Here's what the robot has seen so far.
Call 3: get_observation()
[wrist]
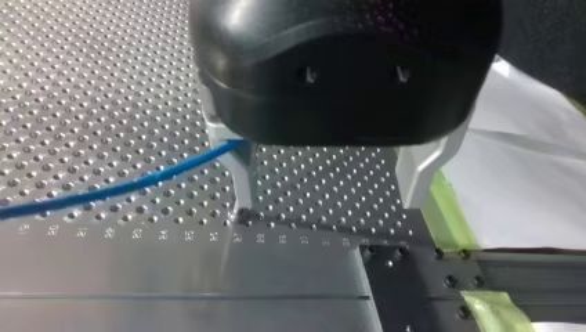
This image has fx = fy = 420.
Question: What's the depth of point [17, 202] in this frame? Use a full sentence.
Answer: In camera coordinates, point [17, 202] has a depth of 33 cm.

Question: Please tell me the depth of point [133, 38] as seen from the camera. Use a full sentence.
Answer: Point [133, 38] appears at a camera distance of 53 cm.

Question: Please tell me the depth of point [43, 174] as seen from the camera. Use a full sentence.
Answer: In camera coordinates, point [43, 174] has a depth of 35 cm.

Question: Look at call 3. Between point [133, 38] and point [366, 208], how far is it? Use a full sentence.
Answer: Measured in 3D, the distance from point [366, 208] to point [133, 38] is 36 cm.

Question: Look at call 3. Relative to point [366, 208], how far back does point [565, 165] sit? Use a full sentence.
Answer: How much farther point [565, 165] is than point [366, 208] from the camera: 17 cm.

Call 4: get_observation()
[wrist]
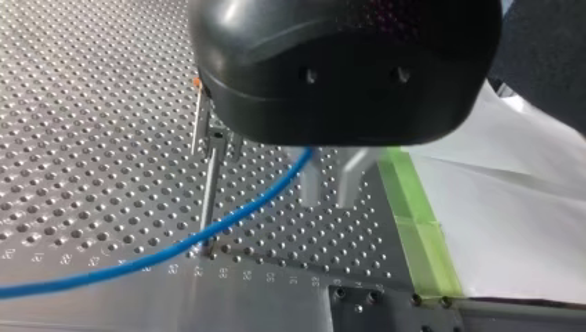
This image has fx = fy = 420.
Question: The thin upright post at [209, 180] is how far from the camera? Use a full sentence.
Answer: Along the camera's viewing axis, the thin upright post at [209, 180] is 31 cm out.

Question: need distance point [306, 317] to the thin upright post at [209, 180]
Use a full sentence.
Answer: Taking depth into account, point [306, 317] and the thin upright post at [209, 180] are 13 cm apart.

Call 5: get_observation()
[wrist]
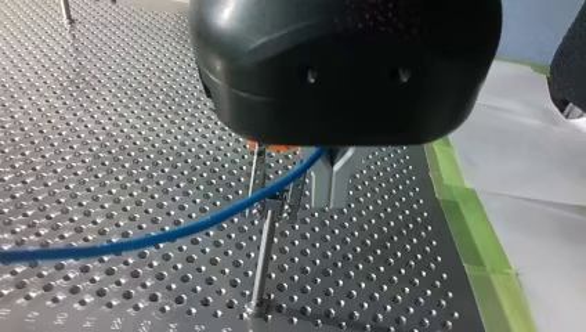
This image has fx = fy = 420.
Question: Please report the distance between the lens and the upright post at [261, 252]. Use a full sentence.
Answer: The camera is separated from the upright post at [261, 252] by 29 cm.

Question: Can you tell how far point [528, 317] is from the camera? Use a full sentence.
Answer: The depth of point [528, 317] is 37 cm.

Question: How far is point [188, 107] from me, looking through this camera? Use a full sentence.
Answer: The distance between the lens and point [188, 107] is 54 cm.

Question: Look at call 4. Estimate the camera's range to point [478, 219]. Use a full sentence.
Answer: Relative to the camera, point [478, 219] sits at a depth of 48 cm.

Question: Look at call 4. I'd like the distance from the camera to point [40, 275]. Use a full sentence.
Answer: Relative to the camera, point [40, 275] sits at a depth of 31 cm.

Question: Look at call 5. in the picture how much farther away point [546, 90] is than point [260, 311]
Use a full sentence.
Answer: The additional distance from the camera to point [546, 90], beyond point [260, 311], is 46 cm.

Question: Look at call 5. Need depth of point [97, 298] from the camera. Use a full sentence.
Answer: Point [97, 298] lies at roughly 32 cm from the camera.

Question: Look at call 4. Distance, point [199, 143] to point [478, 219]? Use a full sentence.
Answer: Point [478, 219] lies at a distance from point [199, 143] of about 35 cm.

